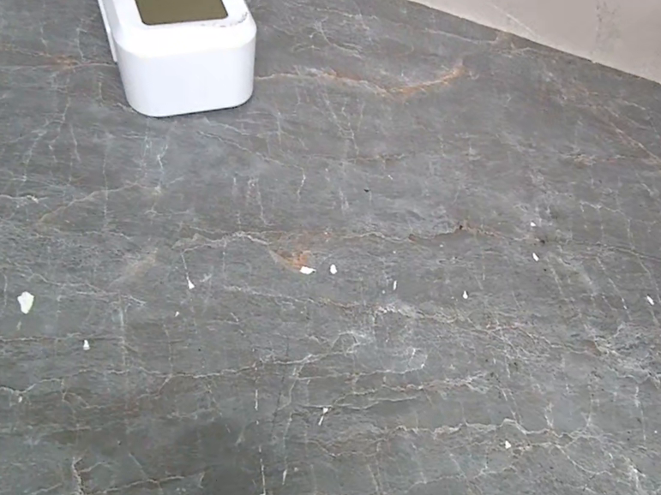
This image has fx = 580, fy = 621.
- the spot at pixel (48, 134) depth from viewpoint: 32 cm
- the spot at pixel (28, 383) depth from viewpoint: 24 cm
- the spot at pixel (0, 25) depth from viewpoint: 36 cm
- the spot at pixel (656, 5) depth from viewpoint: 48 cm
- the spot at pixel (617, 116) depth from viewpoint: 44 cm
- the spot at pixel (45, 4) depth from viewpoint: 38 cm
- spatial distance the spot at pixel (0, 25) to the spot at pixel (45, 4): 3 cm
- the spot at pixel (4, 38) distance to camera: 36 cm
